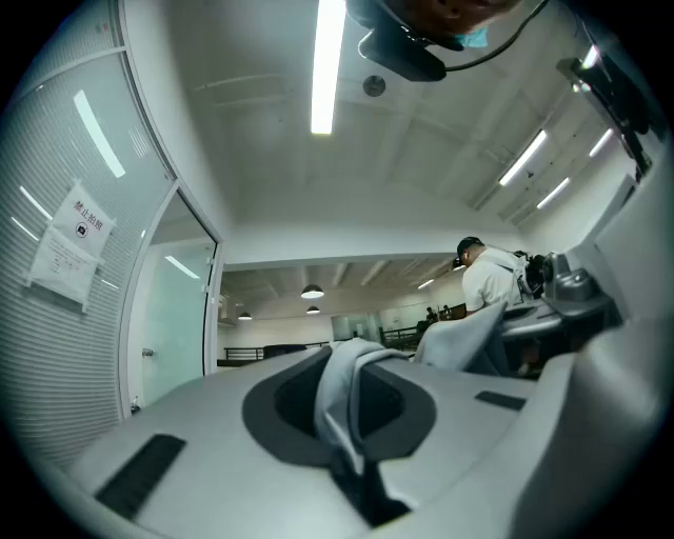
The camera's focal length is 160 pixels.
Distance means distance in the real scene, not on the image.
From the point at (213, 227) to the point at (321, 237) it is 1.3 m.
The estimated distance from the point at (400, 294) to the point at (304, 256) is 6.4 m.
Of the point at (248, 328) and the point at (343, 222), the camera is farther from the point at (248, 328).
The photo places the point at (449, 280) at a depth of 6.1 m.
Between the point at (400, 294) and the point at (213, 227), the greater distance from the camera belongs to the point at (400, 294).
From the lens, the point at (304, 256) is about 1.9 m away.
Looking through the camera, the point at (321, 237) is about 2.0 m away.
